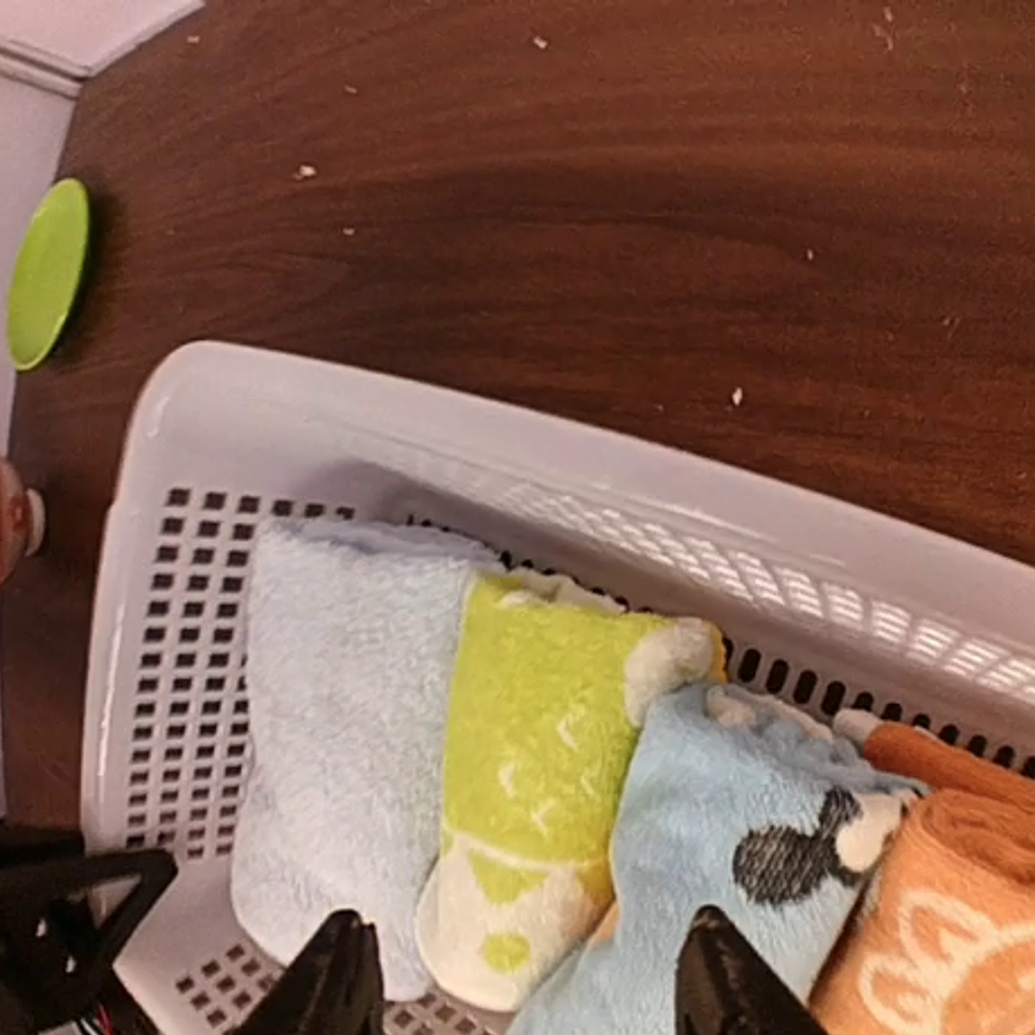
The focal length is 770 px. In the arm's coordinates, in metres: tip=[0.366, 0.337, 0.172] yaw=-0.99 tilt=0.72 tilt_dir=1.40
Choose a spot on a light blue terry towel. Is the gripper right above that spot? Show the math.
Light blue terry towel: at (756, 817)
Where the gripper would land: (717, 797)
Offset right in the picture ≈ 0.010 m
Offset up in the picture ≈ -0.003 m
Picture right, in the arm's axes = (cos(yaw), sin(yaw)) = (cos(-0.99), sin(-0.99)) = (0.549, -0.836)
Picture up, in the arm's axes = (-sin(yaw), cos(yaw)) = (0.836, 0.549)
Move = offset right × picture right + offset up × picture up = 0.010 × (0.549, -0.836) + (-0.003) × (0.836, 0.549) = (0.003, -0.010) m
Goal = tip + move = (0.366, 0.337) + (0.003, -0.010) = (0.369, 0.327) m
Length of the move = √(0.003² + (-0.010)²) = 0.010 m
Lined up (within 0.02 m)? 0.010 < 0.02, so yes
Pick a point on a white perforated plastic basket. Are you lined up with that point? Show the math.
White perforated plastic basket: at (815, 569)
Where the gripper would land: (717, 797)
Offset right in the picture ≈ 0.026 m
Offset up in the picture ≈ 0.050 m
Picture right, in the arm's axes = (cos(yaw), sin(yaw)) = (cos(-0.99), sin(-0.99)) = (0.549, -0.836)
Picture up, in the arm's axes = (-sin(yaw), cos(yaw)) = (0.836, 0.549)
Move = offset right × picture right + offset up × picture up = 0.026 × (0.549, -0.836) + 0.050 × (0.836, 0.549) = (0.056, 0.006) m
Goal = tip + move = (0.366, 0.337) + (0.056, 0.006) = (0.422, 0.343) m
Length of the move = √(0.056² + 0.006²) = 0.056 m
Lined up (within 0.02 m)? 0.056 ≥ 0.02, so no
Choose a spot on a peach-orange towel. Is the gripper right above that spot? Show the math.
Peach-orange towel: at (1002, 896)
Where the gripper would land: (717, 797)
Offset right in the picture ≈ 0.066 m
Offset up in the picture ≈ -0.022 m
Picture right, in the arm's axes = (cos(yaw), sin(yaw)) = (cos(-0.99), sin(-0.99)) = (0.549, -0.836)
Picture up, in the arm's axes = (-sin(yaw), cos(yaw)) = (0.836, 0.549)
Move = offset right × picture right + offset up × picture up = 0.066 × (0.549, -0.836) + (-0.022) × (0.836, 0.549) = (0.018, -0.067) m
Goal = tip + move = (0.366, 0.337) + (0.018, -0.067) = (0.384, 0.270) m
Length of the move = √(0.018² + (-0.067)²) = 0.069 m
Lined up (within 0.02 m)? 0.069 ≥ 0.02, so no
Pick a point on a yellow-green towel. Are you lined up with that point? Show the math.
Yellow-green towel: at (560, 677)
Where the gripper would land: (717, 797)
Offset right in the picture ≈ -0.048 m
Offset up in the picture ≈ 0.024 m
Picture right, in the arm's axes = (cos(yaw), sin(yaw)) = (cos(-0.99), sin(-0.99)) = (0.549, -0.836)
Picture up, in the arm's axes = (-sin(yaw), cos(yaw)) = (0.836, 0.549)
Move = offset right × picture right + offset up × picture up = -0.048 × (0.549, -0.836) + 0.024 × (0.836, 0.549) = (-0.006, 0.053) m
Goal = tip + move = (0.366, 0.337) + (-0.006, 0.053) = (0.360, 0.390) m
Length of the move = √((-0.006)² + 0.053²) = 0.053 m
Lined up (within 0.02 m)? 0.053 ≥ 0.02, so no
